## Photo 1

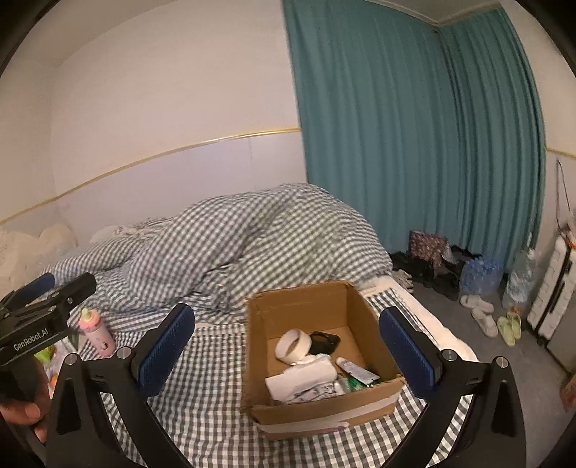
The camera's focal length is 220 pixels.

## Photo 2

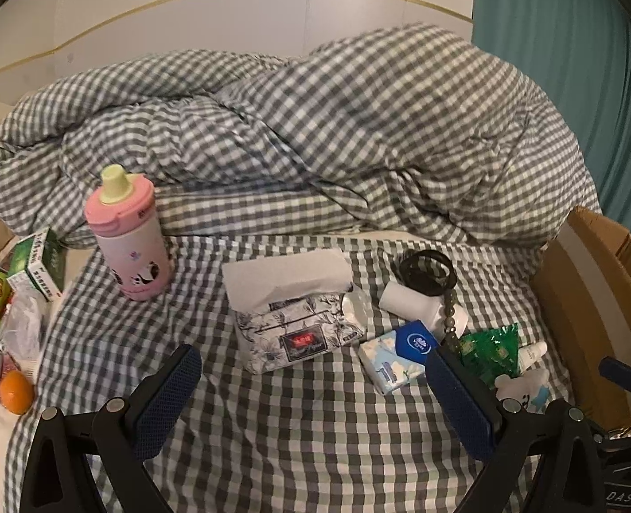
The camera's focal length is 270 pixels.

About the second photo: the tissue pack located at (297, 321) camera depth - 24.3 cm
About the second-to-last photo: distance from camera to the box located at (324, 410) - 22.2 cm
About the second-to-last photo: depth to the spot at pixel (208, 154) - 123.9 cm
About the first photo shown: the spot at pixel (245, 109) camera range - 117.9 cm
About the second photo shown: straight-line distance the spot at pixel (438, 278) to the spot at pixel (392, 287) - 9.9 cm
